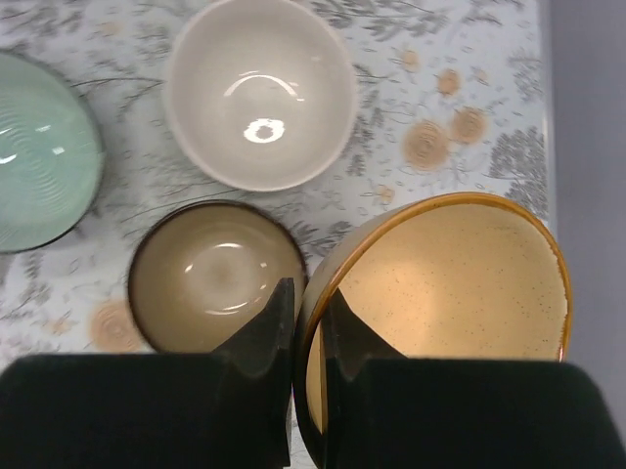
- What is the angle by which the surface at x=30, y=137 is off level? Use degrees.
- 22°
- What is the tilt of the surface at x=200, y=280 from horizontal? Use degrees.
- 16°
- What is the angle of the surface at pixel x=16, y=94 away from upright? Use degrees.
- 42°
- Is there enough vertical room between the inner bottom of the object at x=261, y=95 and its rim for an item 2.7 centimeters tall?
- yes
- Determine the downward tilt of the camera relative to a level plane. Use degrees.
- 78°
